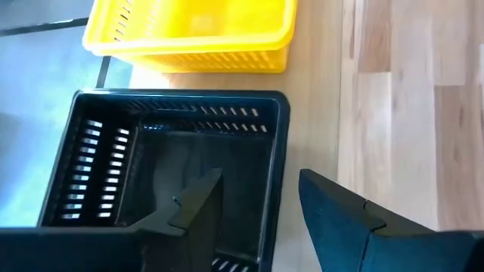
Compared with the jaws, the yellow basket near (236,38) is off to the left.
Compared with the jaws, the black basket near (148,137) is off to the left.
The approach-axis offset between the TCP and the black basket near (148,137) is 4.4 inches.
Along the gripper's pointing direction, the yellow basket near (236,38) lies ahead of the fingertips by 2.4 inches.
